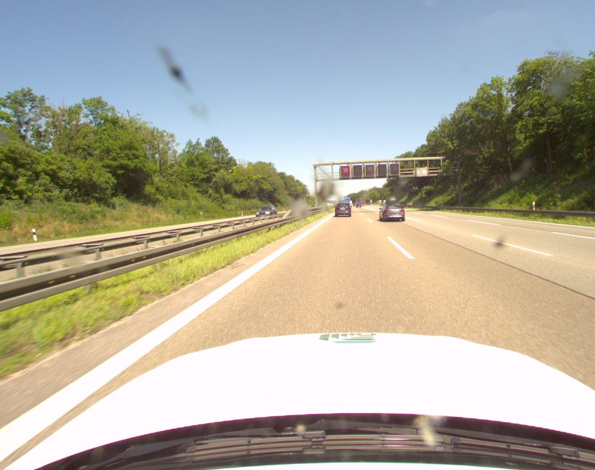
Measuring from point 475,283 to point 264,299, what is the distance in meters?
3.71

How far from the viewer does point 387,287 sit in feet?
20.1

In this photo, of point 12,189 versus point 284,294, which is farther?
point 12,189

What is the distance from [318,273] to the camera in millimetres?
7578

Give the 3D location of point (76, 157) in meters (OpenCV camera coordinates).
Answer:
(-25.85, -9.36, 44.70)

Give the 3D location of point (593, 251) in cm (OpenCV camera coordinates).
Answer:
(817, 50, 874)

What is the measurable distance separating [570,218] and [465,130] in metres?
29.1

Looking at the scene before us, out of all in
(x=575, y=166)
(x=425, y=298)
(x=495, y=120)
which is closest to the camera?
(x=425, y=298)

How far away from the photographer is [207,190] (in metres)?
78.8

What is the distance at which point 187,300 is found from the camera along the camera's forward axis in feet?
19.7

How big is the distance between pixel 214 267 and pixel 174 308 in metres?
2.94

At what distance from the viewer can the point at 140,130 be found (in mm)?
57222

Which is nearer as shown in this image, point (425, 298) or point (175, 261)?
point (425, 298)

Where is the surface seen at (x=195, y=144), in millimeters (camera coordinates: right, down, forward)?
(-21109, -19246, 76355)

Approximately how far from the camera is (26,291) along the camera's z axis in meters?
4.59

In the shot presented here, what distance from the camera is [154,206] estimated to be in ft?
180

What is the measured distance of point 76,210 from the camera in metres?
38.2

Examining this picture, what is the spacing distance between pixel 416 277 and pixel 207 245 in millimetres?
5443

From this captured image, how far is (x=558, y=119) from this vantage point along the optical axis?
3219 cm

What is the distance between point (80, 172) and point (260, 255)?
127 feet

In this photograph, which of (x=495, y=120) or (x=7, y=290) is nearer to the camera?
(x=7, y=290)

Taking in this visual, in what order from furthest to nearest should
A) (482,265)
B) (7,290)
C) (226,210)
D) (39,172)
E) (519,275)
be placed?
(226,210) > (39,172) > (482,265) > (519,275) > (7,290)

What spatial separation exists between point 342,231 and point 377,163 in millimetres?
36051
